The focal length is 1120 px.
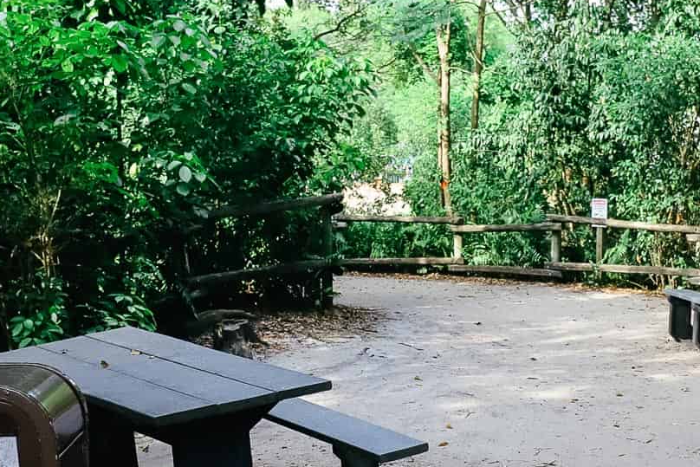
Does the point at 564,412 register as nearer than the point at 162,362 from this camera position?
No

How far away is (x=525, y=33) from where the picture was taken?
53.1 ft

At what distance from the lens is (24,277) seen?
700cm

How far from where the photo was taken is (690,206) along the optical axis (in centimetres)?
1380

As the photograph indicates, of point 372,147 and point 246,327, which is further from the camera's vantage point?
point 372,147

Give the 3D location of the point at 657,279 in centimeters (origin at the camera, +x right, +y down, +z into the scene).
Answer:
(388, 57, 1385)

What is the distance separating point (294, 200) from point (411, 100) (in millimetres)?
13494

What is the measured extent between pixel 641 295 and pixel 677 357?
15.1 ft

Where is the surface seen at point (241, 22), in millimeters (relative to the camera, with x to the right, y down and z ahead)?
(-966, -1901, 10505)

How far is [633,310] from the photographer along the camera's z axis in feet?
39.9

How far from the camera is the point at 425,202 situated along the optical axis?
18.7m

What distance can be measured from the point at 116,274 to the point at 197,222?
7.59ft

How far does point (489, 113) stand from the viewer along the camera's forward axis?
55.6 ft

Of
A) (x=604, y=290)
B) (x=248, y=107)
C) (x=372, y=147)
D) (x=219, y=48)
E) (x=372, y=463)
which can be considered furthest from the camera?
(x=372, y=147)

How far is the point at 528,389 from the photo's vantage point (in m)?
7.84

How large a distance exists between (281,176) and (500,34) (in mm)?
11780

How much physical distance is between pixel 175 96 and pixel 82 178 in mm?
1260

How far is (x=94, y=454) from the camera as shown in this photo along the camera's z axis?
5303 millimetres

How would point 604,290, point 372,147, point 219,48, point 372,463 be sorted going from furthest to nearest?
point 372,147, point 604,290, point 219,48, point 372,463

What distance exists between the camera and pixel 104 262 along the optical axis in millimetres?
7507

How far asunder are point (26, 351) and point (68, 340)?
0.95 feet

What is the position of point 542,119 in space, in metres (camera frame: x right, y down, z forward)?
(2.68, -1.57, 15.53)

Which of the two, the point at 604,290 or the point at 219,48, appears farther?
the point at 604,290
